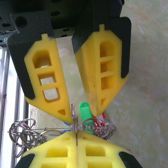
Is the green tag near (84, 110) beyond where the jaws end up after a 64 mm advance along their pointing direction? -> Yes
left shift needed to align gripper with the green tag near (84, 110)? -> No
